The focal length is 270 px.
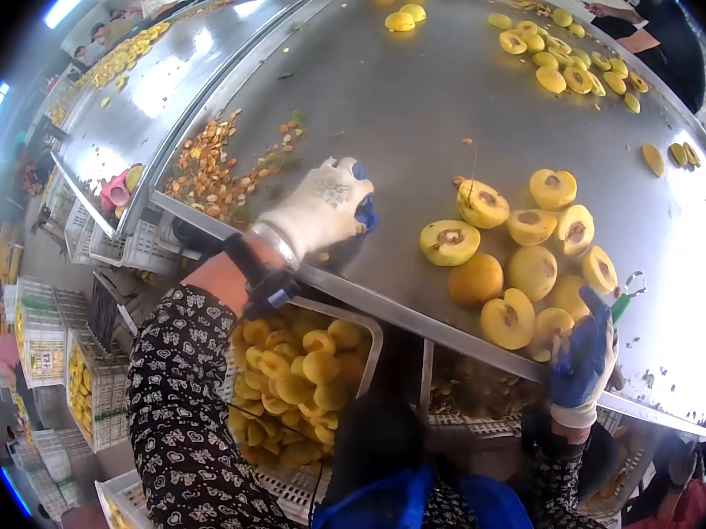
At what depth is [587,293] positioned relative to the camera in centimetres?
21.0

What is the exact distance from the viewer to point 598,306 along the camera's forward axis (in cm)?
19.2

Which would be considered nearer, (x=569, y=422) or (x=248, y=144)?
(x=569, y=422)

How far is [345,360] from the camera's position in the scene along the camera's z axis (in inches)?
19.83

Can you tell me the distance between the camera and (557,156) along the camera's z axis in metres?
0.35

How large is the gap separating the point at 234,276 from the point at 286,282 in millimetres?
71

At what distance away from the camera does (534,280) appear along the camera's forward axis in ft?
0.91

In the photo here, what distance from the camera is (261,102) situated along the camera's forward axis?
45.3cm

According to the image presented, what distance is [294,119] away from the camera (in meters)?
0.42

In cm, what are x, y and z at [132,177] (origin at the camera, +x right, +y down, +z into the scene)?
(-47.6, -19.0, 41.4)

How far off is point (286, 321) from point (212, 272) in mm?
393

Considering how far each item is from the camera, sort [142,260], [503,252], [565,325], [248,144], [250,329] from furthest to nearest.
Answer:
[142,260] → [250,329] → [248,144] → [503,252] → [565,325]

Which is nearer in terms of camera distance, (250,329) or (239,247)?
(239,247)

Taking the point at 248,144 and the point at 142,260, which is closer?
the point at 248,144

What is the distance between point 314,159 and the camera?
1.317 feet

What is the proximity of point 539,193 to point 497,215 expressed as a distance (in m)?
0.09

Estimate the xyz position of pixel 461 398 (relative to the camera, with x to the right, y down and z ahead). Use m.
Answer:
(0.253, 0.316, 0.548)

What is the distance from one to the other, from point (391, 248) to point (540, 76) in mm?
489

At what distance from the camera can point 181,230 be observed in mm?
578

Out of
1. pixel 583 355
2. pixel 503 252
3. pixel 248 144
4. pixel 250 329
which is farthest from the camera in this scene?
pixel 250 329

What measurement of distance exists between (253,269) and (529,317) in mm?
302

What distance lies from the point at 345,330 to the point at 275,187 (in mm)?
297

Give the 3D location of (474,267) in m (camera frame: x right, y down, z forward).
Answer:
(0.141, 0.002, 0.292)
